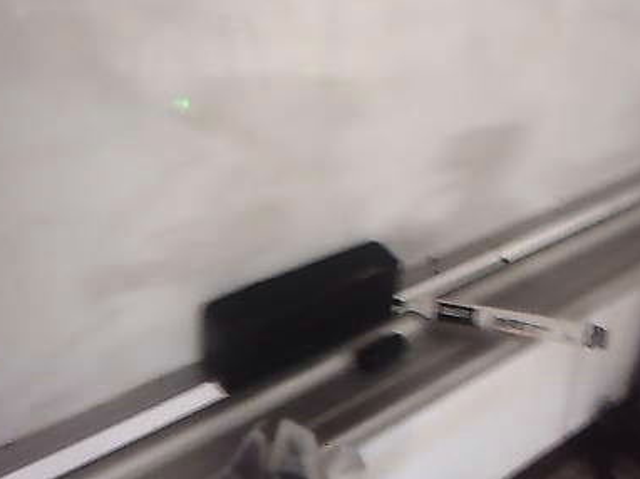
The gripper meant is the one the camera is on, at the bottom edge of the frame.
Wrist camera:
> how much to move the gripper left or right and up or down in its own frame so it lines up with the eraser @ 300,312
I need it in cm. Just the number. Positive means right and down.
-1.6, 21.5
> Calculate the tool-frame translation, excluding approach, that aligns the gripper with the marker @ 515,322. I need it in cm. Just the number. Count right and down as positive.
12.3, 26.0
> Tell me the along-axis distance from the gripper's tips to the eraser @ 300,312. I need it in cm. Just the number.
28.1
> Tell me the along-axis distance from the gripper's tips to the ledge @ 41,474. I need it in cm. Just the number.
19.8
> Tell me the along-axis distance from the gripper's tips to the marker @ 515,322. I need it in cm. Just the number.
32.6
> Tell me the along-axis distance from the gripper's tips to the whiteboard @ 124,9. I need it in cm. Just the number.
24.8
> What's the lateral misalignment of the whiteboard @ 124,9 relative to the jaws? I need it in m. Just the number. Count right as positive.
-0.084
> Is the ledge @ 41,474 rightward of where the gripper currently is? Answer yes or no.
No.
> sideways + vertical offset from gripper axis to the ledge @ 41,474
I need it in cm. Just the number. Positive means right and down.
-14.5, 25.2
